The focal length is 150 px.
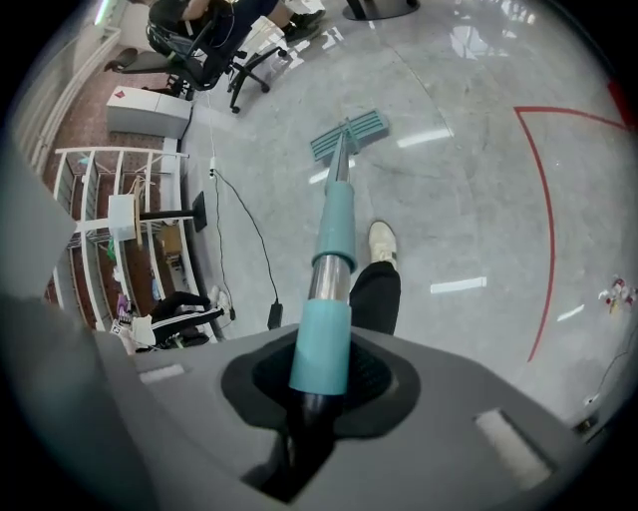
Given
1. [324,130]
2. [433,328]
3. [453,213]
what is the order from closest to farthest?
[453,213] < [433,328] < [324,130]

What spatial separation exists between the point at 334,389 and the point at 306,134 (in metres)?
0.86

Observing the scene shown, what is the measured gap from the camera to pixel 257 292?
39.14 inches

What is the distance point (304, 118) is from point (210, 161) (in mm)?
1103

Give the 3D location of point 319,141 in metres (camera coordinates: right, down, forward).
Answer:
(-0.020, -0.460, 0.531)

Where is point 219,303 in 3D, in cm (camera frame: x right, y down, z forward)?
(-113.9, 55.2, 139.5)

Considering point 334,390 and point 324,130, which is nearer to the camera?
point 334,390

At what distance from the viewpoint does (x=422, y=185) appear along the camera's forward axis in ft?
1.47

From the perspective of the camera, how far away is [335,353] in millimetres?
75

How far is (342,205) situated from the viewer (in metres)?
0.11

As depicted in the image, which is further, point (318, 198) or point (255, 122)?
point (255, 122)

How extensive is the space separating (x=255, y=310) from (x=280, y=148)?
43.91 inches

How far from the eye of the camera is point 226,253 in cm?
113.1

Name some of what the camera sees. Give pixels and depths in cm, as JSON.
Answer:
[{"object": "handle", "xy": [334, 225], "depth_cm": 10.2}]

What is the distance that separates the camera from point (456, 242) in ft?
1.39

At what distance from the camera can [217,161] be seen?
103.6cm

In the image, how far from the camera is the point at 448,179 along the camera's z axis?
1.308ft

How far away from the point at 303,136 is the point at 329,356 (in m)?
0.85
